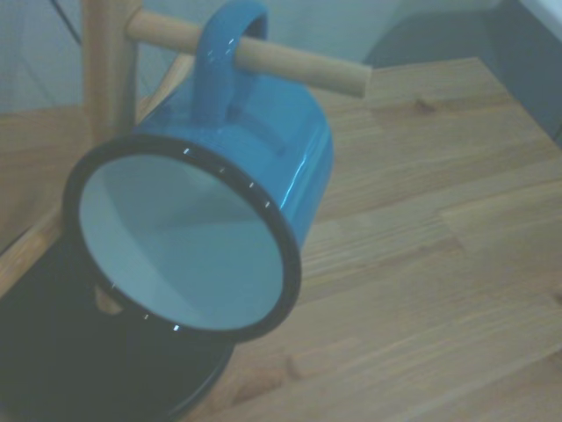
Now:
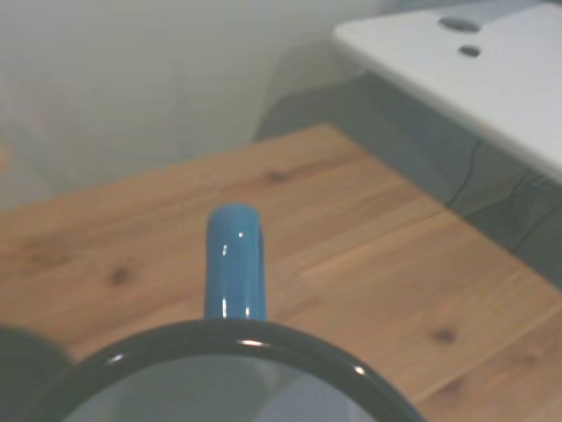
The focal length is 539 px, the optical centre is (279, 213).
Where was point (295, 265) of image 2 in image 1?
[436, 203]
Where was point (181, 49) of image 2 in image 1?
out of view
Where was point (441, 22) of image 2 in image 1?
out of view
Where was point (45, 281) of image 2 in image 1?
hidden
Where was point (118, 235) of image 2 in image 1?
hidden
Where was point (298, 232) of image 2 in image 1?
[441, 170]
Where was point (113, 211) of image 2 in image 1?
hidden
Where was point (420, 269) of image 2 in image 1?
[554, 233]
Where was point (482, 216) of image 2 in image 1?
hidden
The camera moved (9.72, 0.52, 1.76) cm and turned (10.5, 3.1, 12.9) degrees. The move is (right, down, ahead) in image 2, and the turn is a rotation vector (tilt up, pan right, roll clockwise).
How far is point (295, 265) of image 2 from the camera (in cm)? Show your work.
Same point in image 1: (436, 203)
Lens distortion: small
Corrected for the turn = (436, 203) rotated by (-10.5, -3.1, -12.9) degrees = (411, 270)
Disparity in x = 411 - 295 = 116 px
Pixels from centre = 411 - 279 = 132 px
Depth = (focal length × move right - pixels from centre × move ahead) / disparity = (539 × 9.72 - 132 × 1.76) / 116 = (5239.08 - 232.32) / 116 = 5006.76 / 116 = 43.2 cm
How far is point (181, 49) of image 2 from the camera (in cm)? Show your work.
Same point in image 1: out of view, so can't triangulate
Depth by eye ≈ 75.9 cm
